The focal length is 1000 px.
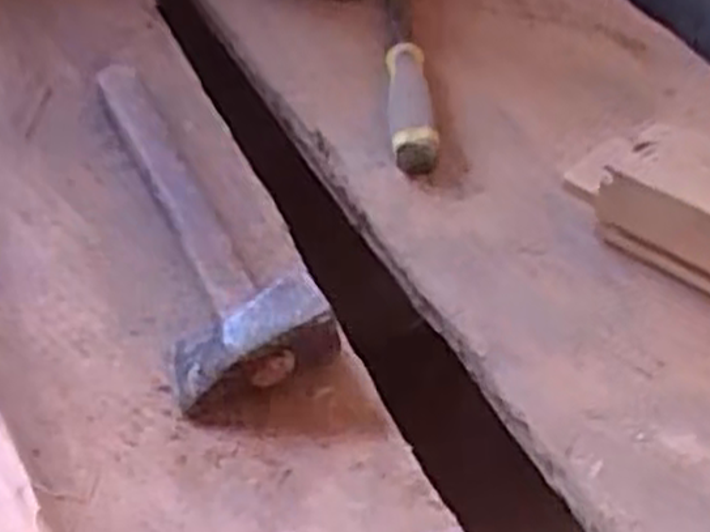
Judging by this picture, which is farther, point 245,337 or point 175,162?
point 175,162

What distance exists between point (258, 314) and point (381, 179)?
0.593ft

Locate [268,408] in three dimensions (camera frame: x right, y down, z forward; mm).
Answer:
(-48, 79, 554)

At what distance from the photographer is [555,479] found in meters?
0.540

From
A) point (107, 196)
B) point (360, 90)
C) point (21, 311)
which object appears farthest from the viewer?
point (360, 90)

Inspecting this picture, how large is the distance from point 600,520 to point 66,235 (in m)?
0.393

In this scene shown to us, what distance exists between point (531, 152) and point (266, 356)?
268mm

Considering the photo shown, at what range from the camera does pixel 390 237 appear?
26.63 inches

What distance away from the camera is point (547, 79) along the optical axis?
2.509ft

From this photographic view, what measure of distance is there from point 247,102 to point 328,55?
0.289ft

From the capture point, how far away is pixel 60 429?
0.555 metres

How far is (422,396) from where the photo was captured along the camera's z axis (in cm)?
100.4

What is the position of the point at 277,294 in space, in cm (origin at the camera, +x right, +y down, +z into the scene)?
(-4.4, 1.6, 57.0)

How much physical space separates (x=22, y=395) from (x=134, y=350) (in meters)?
0.068

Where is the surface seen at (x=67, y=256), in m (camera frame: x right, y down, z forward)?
(-0.193, -0.006, 0.667)

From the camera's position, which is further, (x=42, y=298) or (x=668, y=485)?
(x=42, y=298)

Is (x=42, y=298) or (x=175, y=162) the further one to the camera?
(x=175, y=162)

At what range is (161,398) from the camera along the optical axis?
1.862ft

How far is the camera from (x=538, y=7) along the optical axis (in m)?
0.833

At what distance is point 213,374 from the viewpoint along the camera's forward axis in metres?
0.558

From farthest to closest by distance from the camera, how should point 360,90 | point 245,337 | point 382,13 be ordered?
point 382,13, point 360,90, point 245,337

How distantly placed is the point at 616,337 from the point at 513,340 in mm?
58

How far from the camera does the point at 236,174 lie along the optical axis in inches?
27.57
